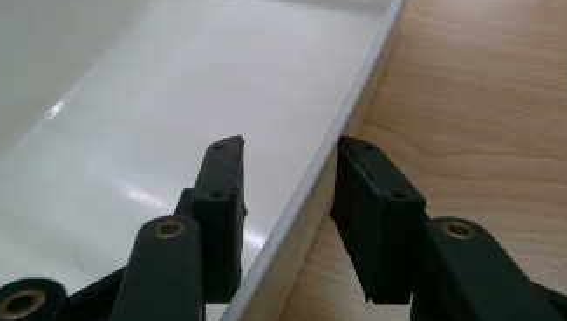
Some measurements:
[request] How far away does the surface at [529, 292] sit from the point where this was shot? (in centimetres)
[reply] 6
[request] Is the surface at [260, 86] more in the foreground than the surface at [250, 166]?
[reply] nope
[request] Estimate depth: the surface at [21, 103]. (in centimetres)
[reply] 21
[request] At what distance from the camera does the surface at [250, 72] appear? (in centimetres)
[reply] 23
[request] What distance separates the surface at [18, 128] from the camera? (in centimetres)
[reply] 21
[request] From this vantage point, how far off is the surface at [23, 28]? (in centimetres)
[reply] 20
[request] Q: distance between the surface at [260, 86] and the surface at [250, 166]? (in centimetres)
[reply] 6
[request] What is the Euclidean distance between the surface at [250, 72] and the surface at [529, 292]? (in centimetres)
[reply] 20
